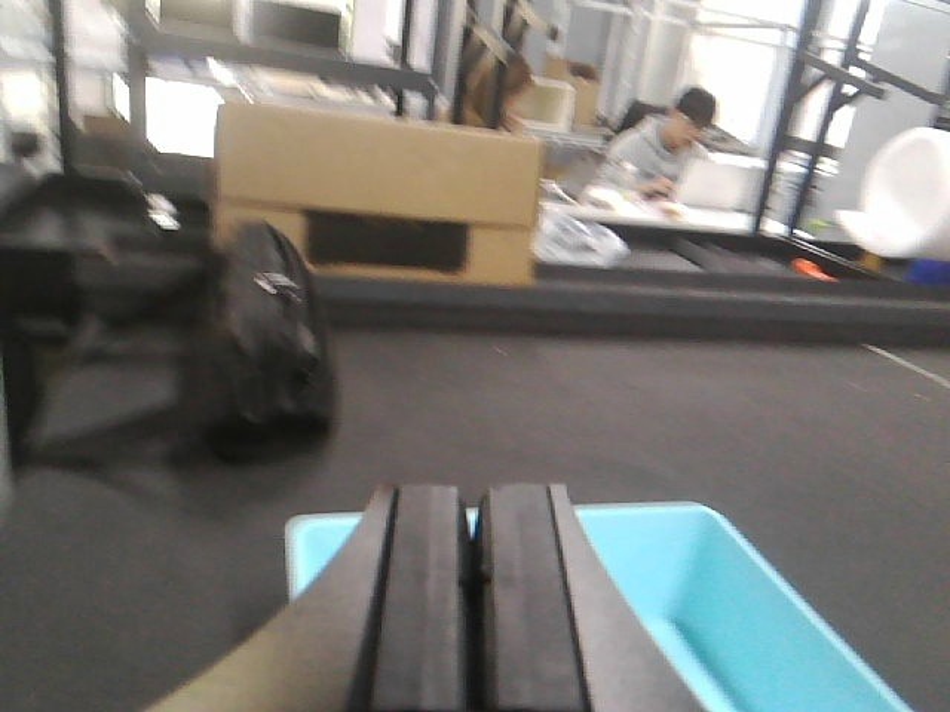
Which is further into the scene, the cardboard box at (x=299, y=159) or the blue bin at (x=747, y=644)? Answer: The cardboard box
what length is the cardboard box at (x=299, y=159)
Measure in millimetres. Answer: 461 mm
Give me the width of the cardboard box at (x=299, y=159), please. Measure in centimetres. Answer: 13 cm
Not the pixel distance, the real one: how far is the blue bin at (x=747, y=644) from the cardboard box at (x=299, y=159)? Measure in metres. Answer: 0.78 m
